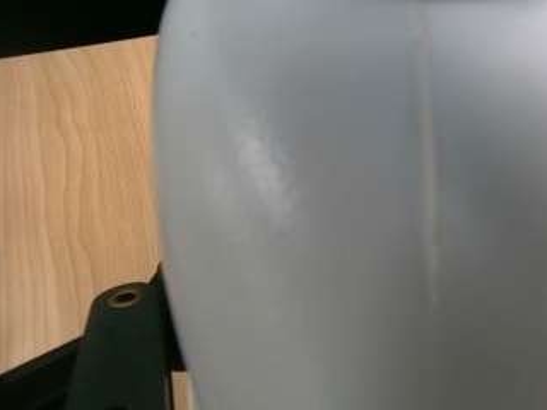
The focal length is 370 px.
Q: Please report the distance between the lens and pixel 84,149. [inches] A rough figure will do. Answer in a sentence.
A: It's 13 inches away.
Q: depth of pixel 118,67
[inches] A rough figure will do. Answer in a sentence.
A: The camera is 16 inches from pixel 118,67.
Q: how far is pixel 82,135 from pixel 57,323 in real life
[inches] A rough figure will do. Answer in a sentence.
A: It's about 7 inches.
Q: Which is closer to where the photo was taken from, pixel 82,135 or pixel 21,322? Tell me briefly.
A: Pixel 21,322, it seems.
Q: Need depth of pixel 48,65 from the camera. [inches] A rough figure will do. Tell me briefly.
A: Somewhere near 16 inches.
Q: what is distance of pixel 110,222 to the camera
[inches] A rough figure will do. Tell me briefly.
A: Around 11 inches.
